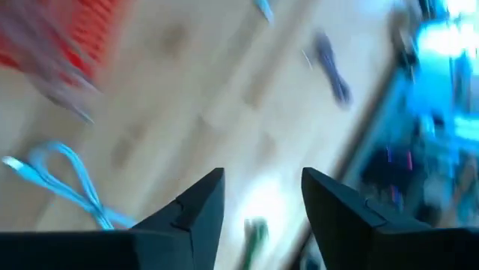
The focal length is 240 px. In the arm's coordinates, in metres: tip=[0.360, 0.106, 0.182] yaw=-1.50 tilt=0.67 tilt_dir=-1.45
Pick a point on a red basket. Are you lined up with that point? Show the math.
Red basket: at (88, 19)
Going straight down, the gripper lands at: (140, 107)
Gap right in the picture: about -0.034 m
Gap up in the picture: about 0.081 m
Picture right, in the arm's axes = (cos(yaw), sin(yaw)) = (cos(-1.50), sin(-1.50)) = (0.071, -0.997)
Picture up, in the arm's axes = (-sin(yaw), cos(yaw)) = (0.997, 0.071)
Move = gap right * picture right + gap up * picture up = -0.034 * (0.071, -0.997) + 0.081 * (0.997, 0.071) = (0.078, 0.040) m
Target = tip + move = (0.360, 0.106) + (0.078, 0.040) = (0.438, 0.146) m
Length of the move = sqrt(0.078^2 + 0.040^2) = 0.088 m
Lined up (within 0.02 m)? 0.088 >= 0.02, so no
